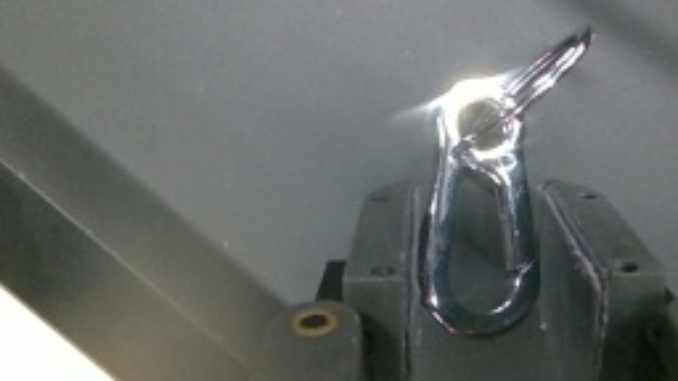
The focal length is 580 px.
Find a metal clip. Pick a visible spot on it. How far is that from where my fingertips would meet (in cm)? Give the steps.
Where the fingertips would meet: at (473, 228), depth ≈ 11.2 cm
Metal clip: at (478, 112), depth ≈ 10.3 cm
Forward = object depth - fingertip depth = 10.3 - 11.2 = -0.9 cm
Right of the fingertips ≈ 0.0 cm
Down from the fingertips ≈ -2.1 cm
Distance = √(forward² + right² + down²) = √((-0.9)² + 0.0² + (-2.1)²) = 2.3 cm
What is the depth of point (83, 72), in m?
0.125
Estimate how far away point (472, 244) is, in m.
0.103
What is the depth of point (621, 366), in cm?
7.7
